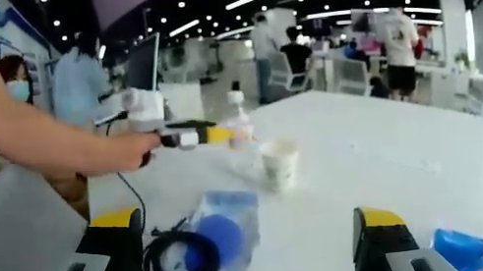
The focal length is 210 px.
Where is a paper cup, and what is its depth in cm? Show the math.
Location: (280, 153)
Endpoints: (276, 139), (286, 189)
Size in pixels = √((286 − 276)² + (189 − 139)²) = 51 px
Real size ≈ 9.7 cm
Depth = focal length × real size ÷ size in pixels = 210 × 9.7 ÷ 51 = 39.9 cm
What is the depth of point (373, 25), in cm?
250.8
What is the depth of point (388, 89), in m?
2.133
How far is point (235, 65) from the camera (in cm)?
504.5
